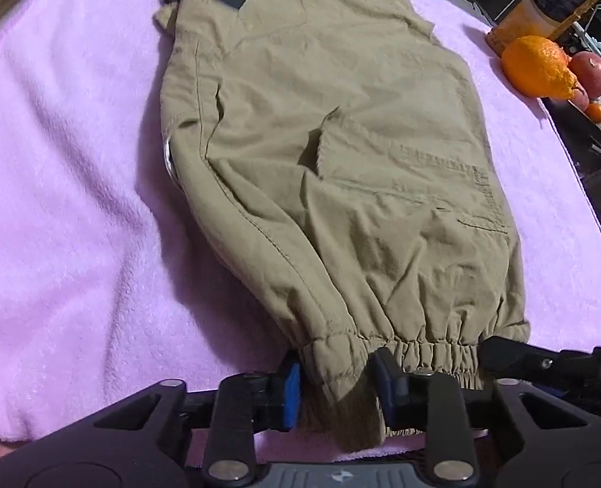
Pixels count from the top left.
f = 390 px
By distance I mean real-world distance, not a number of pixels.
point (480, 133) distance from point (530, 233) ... 4.0in
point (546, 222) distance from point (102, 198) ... 14.5in
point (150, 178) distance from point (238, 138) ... 2.0in
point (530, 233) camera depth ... 11.7in
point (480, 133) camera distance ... 12.0in
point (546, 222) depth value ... 12.7in
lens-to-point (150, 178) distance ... 7.2in
